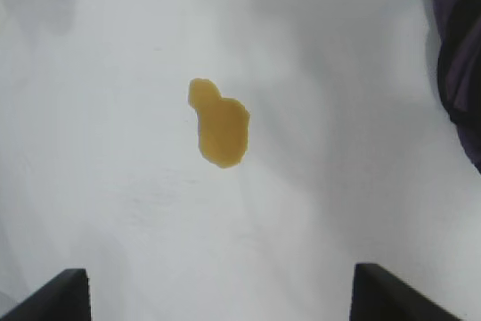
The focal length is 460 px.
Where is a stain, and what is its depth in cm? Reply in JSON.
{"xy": [222, 116], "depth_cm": 36.1}
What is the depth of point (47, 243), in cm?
57.9
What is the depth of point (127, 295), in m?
0.48
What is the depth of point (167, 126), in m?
0.40
